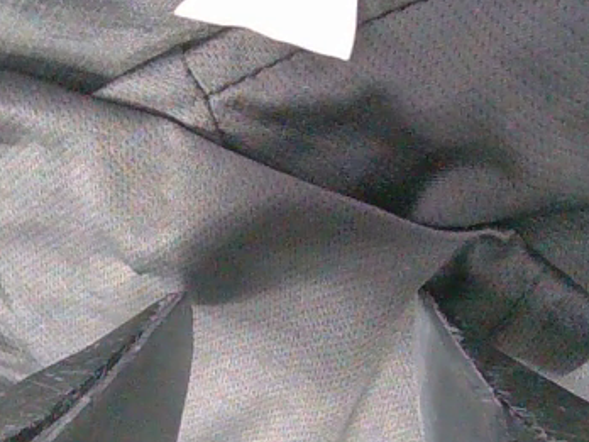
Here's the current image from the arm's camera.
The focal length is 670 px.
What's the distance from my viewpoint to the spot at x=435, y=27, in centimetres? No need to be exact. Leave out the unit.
11
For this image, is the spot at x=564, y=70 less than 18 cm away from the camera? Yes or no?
Yes
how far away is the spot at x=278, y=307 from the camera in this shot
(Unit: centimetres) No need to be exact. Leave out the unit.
14
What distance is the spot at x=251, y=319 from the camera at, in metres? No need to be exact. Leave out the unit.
0.15
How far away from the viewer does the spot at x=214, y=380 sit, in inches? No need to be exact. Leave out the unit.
6
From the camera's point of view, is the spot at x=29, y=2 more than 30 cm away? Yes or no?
No
